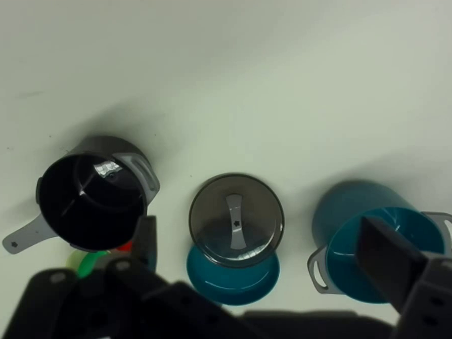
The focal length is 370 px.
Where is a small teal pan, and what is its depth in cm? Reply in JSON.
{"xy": [233, 285], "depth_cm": 49.1}
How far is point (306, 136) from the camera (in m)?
0.418
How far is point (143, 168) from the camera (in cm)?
37.1
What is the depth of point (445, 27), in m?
0.368
